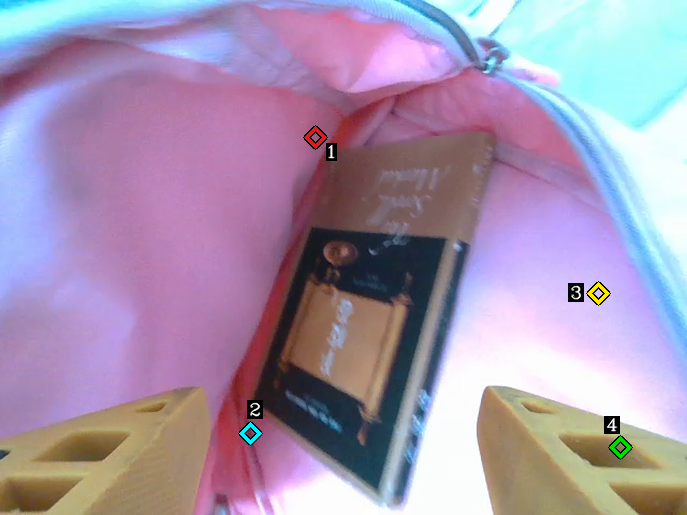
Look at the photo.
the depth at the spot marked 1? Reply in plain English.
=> The depth is 30.5 centimeters.
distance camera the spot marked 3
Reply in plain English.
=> The depth is 20.1 centimeters.
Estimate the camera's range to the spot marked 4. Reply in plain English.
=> Looks like 7.0 centimeters.
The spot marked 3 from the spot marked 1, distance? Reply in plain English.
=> The distance is about 20.4 centimeters.
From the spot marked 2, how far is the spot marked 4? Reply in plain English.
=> Straight line: 29.0 centimeters.
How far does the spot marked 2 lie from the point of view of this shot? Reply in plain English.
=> Roughly 31.6 centimeters from the viewpoint.
